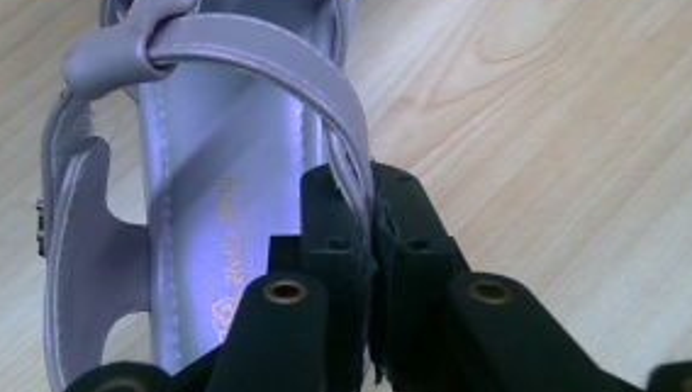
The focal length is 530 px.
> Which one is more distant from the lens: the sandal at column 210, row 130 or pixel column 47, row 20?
pixel column 47, row 20
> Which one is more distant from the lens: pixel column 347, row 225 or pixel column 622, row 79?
pixel column 622, row 79
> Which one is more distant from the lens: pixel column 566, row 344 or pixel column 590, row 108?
pixel column 590, row 108
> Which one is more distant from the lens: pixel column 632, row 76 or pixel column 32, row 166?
pixel column 632, row 76
